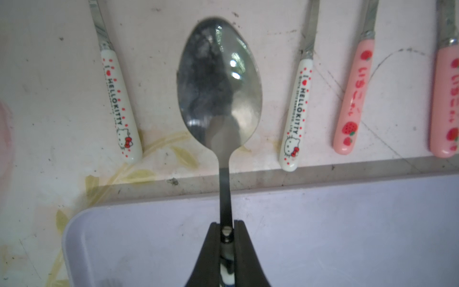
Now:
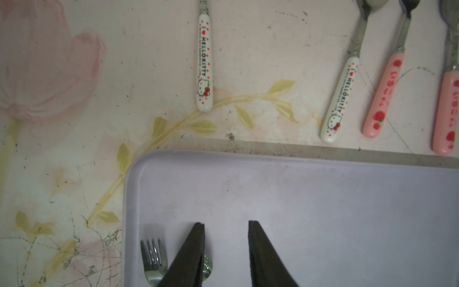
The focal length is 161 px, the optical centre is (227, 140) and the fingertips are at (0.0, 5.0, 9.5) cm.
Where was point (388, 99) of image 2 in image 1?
[359, 104]
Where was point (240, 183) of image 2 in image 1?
[195, 225]
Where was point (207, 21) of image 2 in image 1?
[109, 58]
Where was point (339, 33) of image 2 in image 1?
[285, 29]
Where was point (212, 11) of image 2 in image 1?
[119, 40]
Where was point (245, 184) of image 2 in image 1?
[201, 226]
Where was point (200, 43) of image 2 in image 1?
[108, 87]
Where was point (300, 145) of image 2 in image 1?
[258, 175]
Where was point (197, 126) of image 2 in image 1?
[133, 177]
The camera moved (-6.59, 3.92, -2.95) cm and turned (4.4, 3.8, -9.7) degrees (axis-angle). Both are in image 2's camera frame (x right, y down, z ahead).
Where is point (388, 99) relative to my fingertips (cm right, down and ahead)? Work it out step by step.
In image 1: (359, 104)
Lens distortion: small
With the camera's turn undone = (359, 104) rotated by (-4.4, -3.8, 9.7) degrees = (344, 139)
Shift in x = 344 - 388 = -44 px
Pixels from centre = 344 - 227 = 117 px
Depth = (focal length * move right - pixels from centre * move ahead) / shift = (161 * (-6.59) - 117 * (-2.95)) / (-44) = (-1060.99 - (-345.15)) / (-44) = -715.84 / (-44) = 16.3 cm
Right of the camera ~ 16.4 cm
Down from the camera ~ -3.9 cm
Offset = (right, down, depth) - fingertips = (16.4, -3.9, 16.3) - (0.0, 5.0, 9.5) = (16.4, -8.9, 6.8) cm
Would closing now pinch that exact spot? no
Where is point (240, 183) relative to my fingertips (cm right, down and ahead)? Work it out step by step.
In image 1: (195, 225)
Lens distortion: small
With the camera's turn undone = (195, 225) rotated by (-4.4, -3.8, 9.7) degrees = (166, 235)
Shift in x = 166 - 240 = -74 px
Pixels from centre = 166 - 227 = -61 px
Depth = (focal length * move right - pixels from centre * move ahead) / shift = (161 * (-6.59) - (-61) * (-2.95)) / (-74) = (-1060.99 - 179.95) / (-74) = -1240.94 / (-74) = 16.8 cm
Right of the camera ~ 1.4 cm
Down from the camera ~ 4.2 cm
Offset = (right, down, depth) - fingertips = (1.4, 4.2, 16.8) - (0.0, 5.0, 9.5) = (1.4, -0.8, 7.3) cm
Would closing now pinch that exact spot? no
